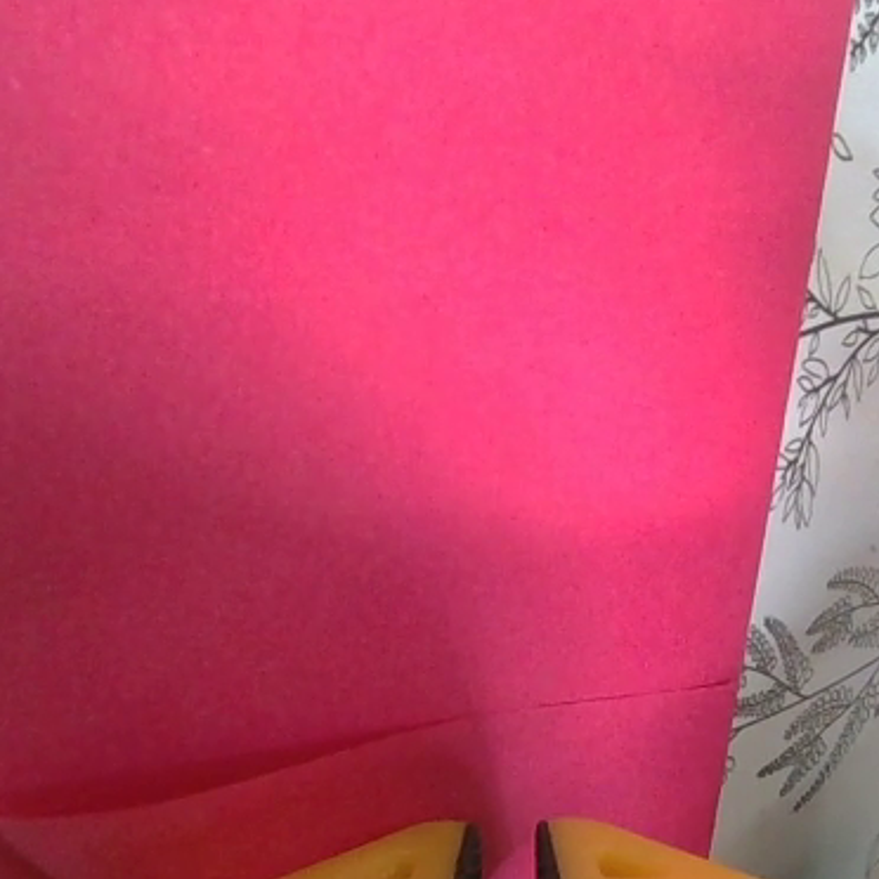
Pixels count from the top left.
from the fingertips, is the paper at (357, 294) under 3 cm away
No
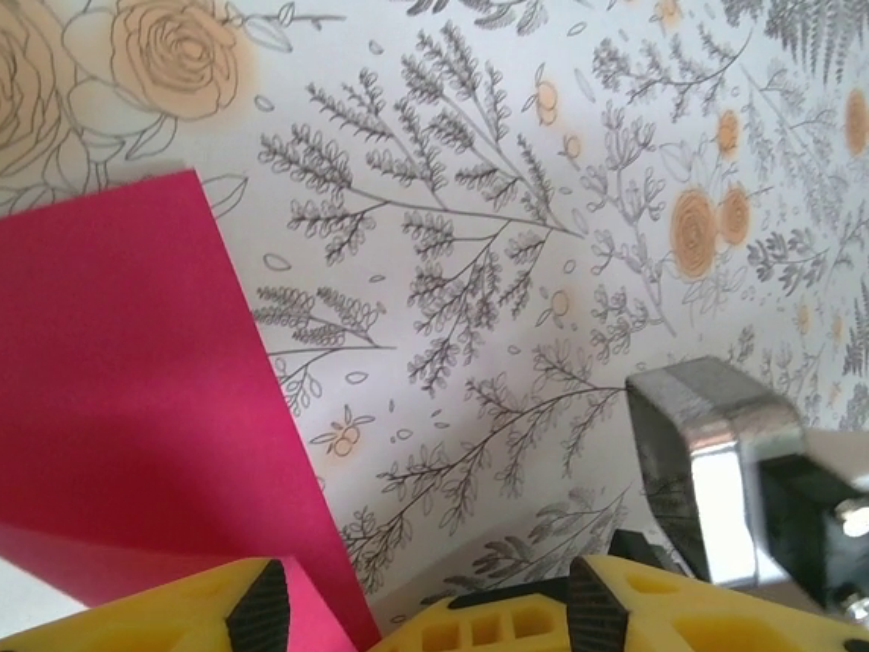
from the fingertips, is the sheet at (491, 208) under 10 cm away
No
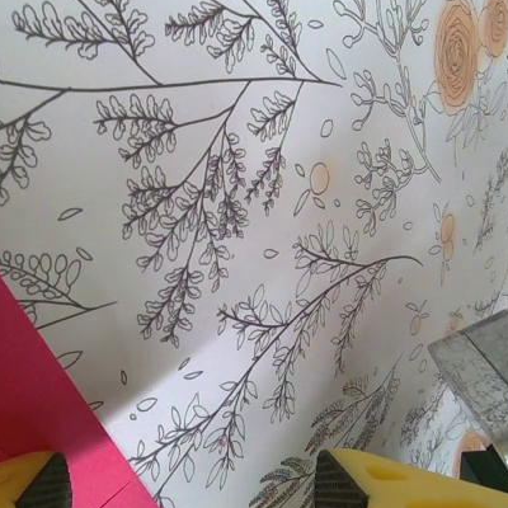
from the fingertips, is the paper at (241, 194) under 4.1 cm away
No
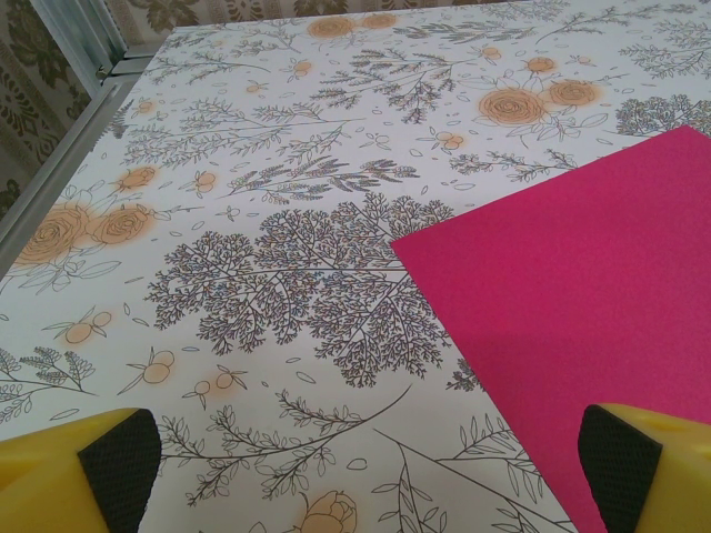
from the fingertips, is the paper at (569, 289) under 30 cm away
Yes
